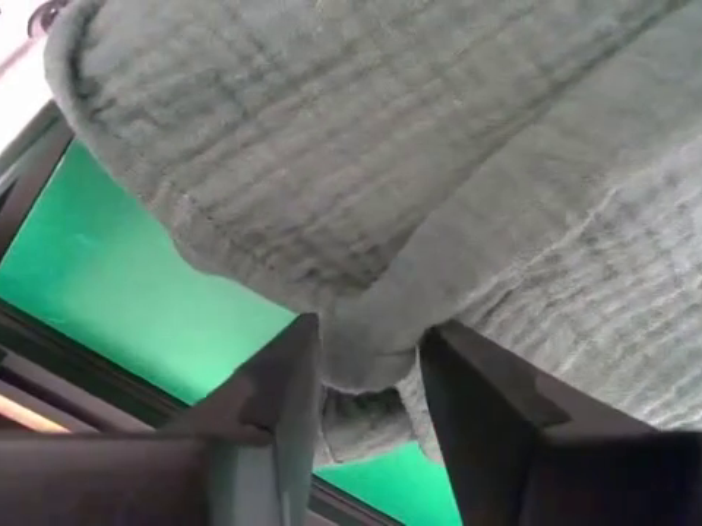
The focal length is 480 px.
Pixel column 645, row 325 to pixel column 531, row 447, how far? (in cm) 7.9
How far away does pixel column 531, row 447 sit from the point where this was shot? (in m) 0.062
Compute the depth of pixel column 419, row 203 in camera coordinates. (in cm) 10.6
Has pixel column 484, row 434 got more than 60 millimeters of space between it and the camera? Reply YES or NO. YES
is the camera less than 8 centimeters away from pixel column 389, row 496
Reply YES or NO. NO
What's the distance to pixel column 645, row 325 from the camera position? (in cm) 12.1
